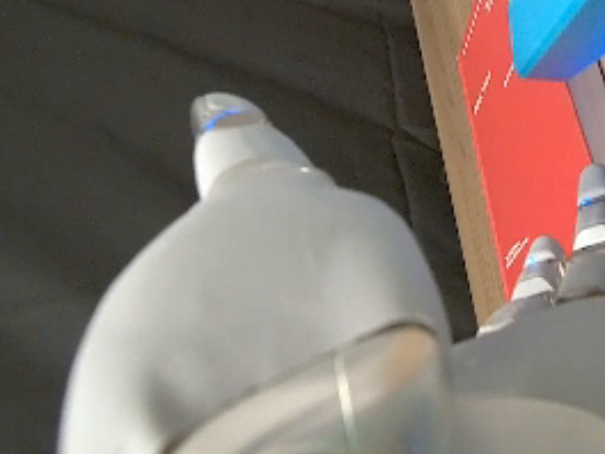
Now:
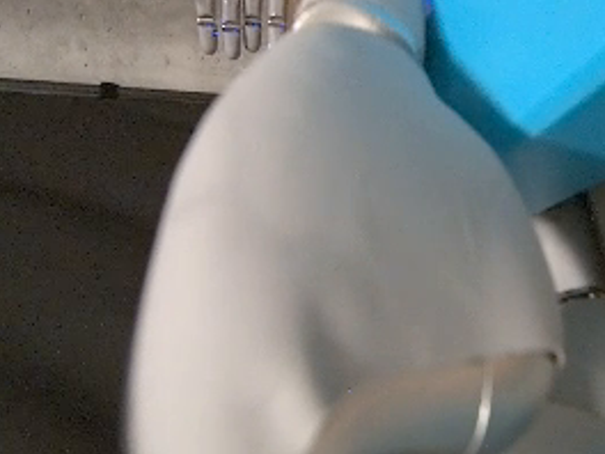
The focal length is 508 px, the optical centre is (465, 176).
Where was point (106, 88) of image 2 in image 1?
out of view
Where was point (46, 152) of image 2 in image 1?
[216, 26]
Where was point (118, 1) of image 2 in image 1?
out of view
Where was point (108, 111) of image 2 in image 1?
out of view
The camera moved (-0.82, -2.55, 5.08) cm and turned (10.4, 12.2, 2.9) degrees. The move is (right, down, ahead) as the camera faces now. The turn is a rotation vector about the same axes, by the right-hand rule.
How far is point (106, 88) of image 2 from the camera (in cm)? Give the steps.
Same point in image 1: out of view, so can't triangulate
Depth by eye ≈ 86.4 cm
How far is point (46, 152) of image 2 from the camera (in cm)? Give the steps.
Same point in image 1: (216, 26)
Lens distortion: small, but non-square pixels can throw off triangulation
Depth by eye ≈ 71.2 cm
